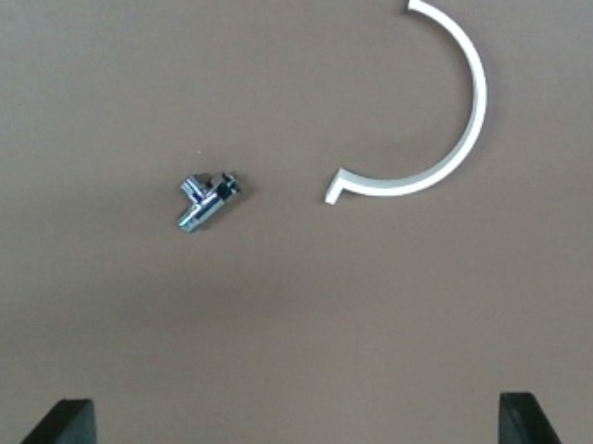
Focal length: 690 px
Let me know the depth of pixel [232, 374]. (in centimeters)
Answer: 62.8 cm
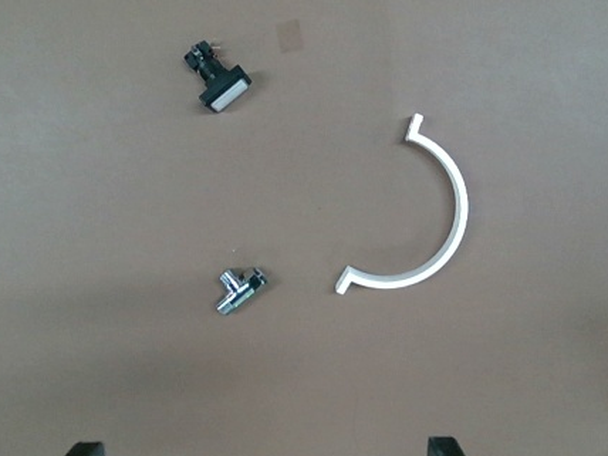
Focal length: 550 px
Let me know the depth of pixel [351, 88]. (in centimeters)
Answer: 55.3 cm
